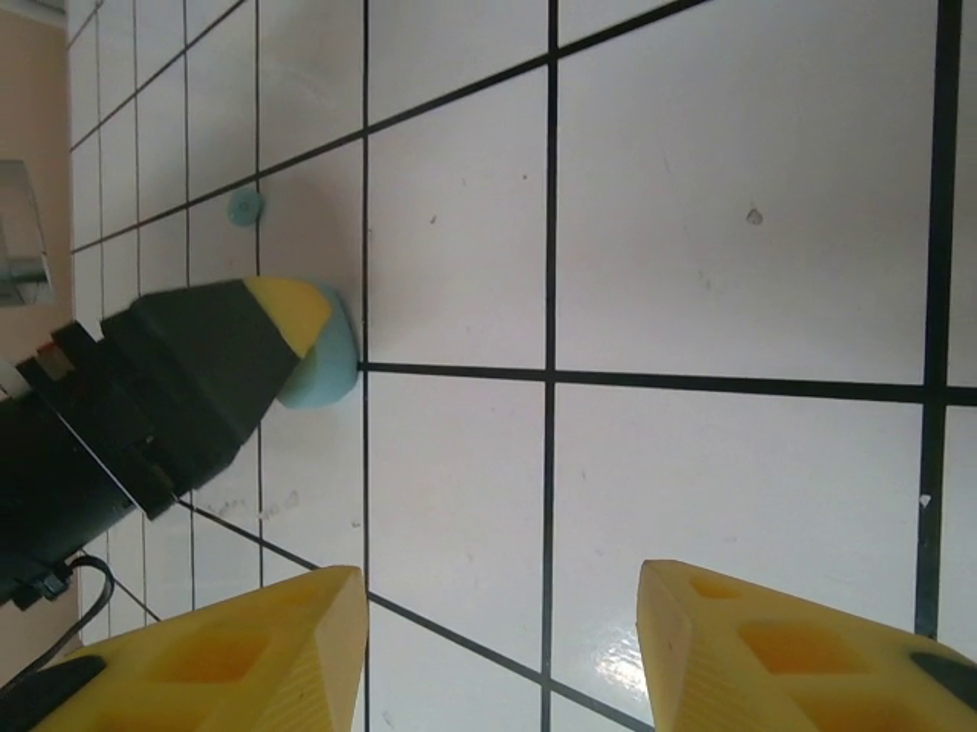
- gripper too close to the tiny teal earbud. which way should it move sideways, left or right?
A. left
B. right
- B
- is the teal case at (327, 371) within 8 cm of the gripper fingertips, measured straight-line?
A. Yes
B. No
- B
- Which way does the teal case at (327, 371) have to go in the picture to reach the tiny teal earbud? Up or down?
A. up
B. down
- A
